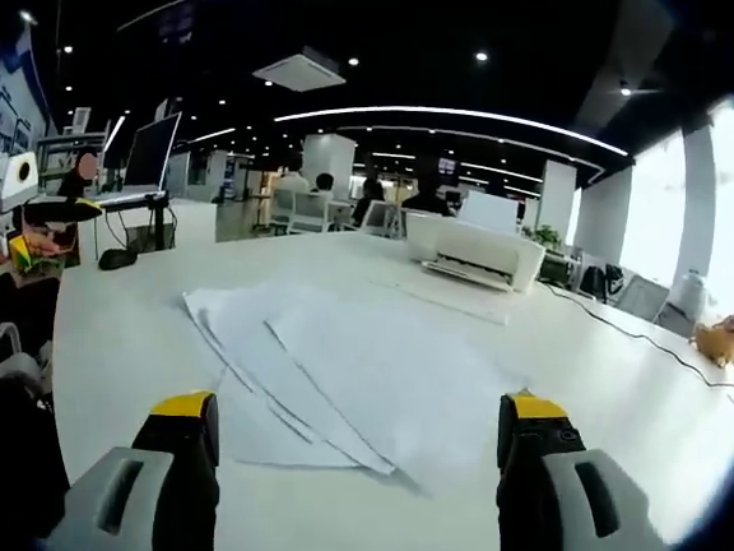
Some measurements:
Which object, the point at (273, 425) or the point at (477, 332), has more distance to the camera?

the point at (477, 332)

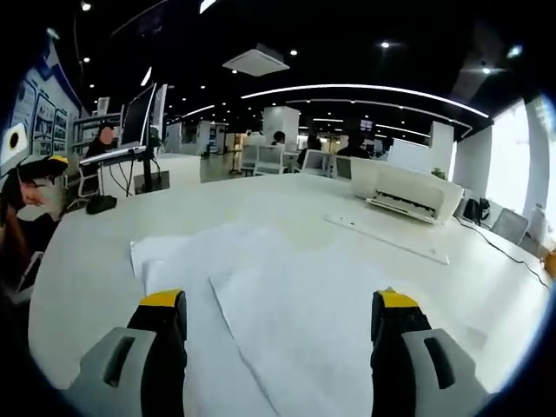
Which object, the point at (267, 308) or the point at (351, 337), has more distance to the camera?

the point at (267, 308)

